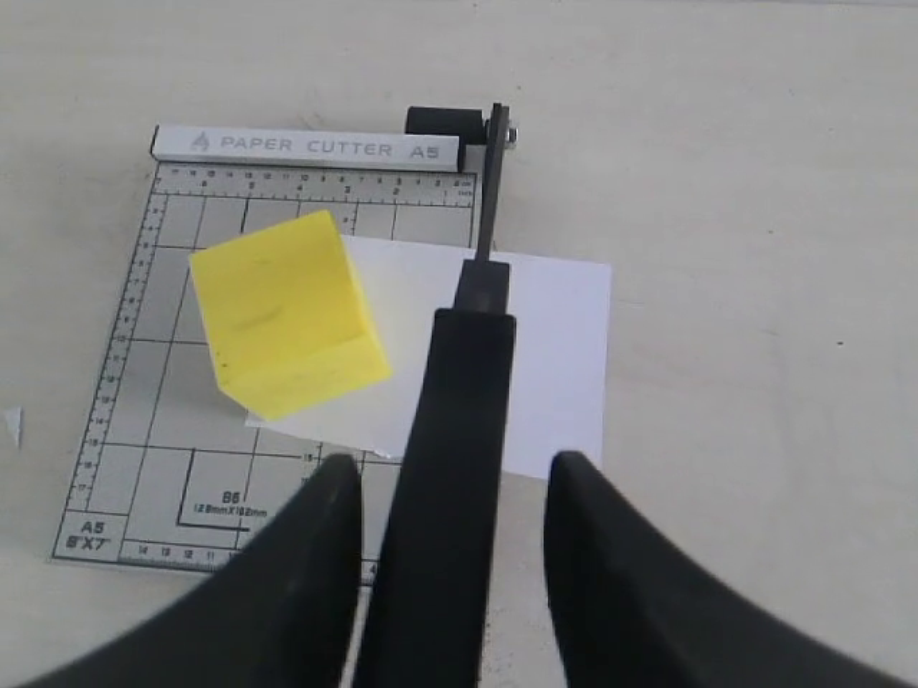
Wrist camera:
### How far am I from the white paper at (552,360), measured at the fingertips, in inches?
8.5 inches

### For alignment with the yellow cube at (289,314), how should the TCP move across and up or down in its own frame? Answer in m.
Left 0.064 meters, down 0.025 meters

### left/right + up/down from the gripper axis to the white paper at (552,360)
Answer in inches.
Right 1.9 inches, down 2.5 inches

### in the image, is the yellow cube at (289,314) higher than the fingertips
Yes

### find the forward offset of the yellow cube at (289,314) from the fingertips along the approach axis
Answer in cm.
15.9 centimeters

